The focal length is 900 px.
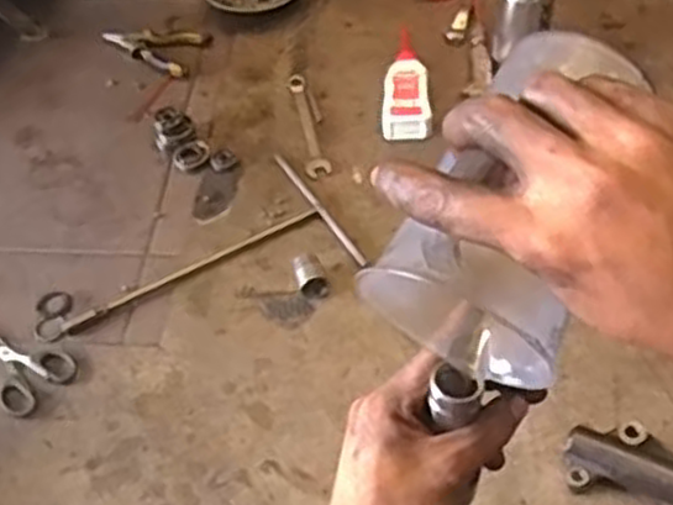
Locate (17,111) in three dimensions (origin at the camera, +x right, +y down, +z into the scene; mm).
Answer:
(-429, -189, 1202)

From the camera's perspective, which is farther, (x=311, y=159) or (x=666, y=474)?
(x=311, y=159)

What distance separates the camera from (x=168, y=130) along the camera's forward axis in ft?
3.69

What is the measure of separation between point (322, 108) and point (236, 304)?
0.34 metres

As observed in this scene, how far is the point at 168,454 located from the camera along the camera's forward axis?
0.85m

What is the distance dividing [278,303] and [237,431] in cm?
16.0

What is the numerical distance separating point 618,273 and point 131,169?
900mm

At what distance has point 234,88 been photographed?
1218 mm

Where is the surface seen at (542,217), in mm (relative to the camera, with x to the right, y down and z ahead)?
(68, -11, 300)

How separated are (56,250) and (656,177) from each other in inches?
33.75

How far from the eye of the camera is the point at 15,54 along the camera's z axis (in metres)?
1.29

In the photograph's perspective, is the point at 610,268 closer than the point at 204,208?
Yes

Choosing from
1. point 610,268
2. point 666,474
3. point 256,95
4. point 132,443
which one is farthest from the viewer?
point 256,95

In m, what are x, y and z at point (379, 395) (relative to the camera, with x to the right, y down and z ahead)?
(0.022, 0.072, 0.450)

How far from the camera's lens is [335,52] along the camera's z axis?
4.147 feet

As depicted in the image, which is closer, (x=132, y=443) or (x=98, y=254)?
(x=132, y=443)

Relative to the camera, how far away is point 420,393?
445 millimetres

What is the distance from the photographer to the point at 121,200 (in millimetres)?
1082

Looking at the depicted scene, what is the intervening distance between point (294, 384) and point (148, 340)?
16.9cm

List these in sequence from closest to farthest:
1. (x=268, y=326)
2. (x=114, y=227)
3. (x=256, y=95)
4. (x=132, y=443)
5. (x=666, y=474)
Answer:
(x=666, y=474), (x=132, y=443), (x=268, y=326), (x=114, y=227), (x=256, y=95)

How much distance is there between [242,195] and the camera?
1075 millimetres

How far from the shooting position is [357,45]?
1.27 m

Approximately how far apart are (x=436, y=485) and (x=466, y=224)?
0.17m
